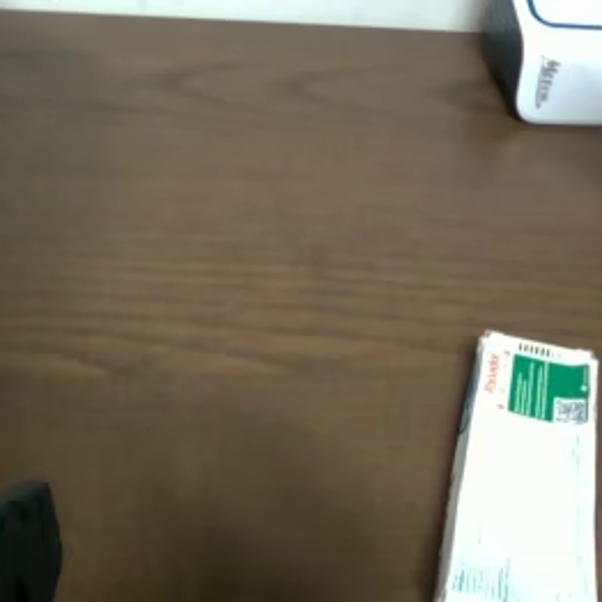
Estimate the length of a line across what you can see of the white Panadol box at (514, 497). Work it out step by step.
Physical size ~ 5.3 cm
Edge pixels: (452, 489), (593, 509)
Apparent size = sqrt((593 - 452)**2 + (509 - 489)**2) = 142 px
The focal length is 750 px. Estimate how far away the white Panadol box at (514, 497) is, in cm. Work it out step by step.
Depth = focal length * physical size / apparent size = 750 * 5.3 / 142 = 28.0 cm
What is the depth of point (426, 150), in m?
0.48
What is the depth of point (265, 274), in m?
0.38
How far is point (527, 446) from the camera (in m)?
0.29
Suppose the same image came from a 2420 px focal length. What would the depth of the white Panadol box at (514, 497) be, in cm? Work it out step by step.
Depth = focal length * physical size / apparent size = 2420 * 5.3 / 142 = 90.3 cm
